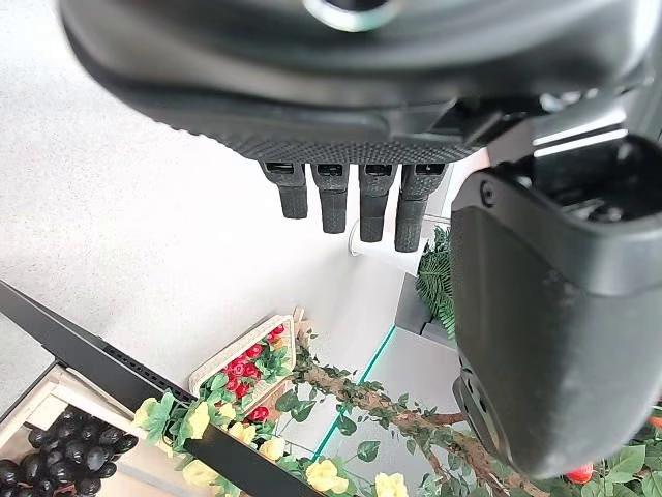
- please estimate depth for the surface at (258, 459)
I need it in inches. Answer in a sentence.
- The camera is 12.5 inches from the surface at (258, 459).
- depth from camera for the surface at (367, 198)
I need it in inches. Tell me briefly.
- Close to 6.2 inches.
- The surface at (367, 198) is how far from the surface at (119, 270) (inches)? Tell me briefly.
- approx 31.0 inches
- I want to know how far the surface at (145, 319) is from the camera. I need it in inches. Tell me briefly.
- 32.4 inches.
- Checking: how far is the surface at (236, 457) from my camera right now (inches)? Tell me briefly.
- Roughly 12.4 inches from the viewpoint.
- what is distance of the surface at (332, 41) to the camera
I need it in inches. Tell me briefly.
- Around 1.7 inches.
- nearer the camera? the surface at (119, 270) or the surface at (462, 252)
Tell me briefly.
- Going with the surface at (462, 252).
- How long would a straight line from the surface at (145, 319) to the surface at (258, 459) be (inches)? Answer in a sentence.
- That's roughly 26.5 inches.
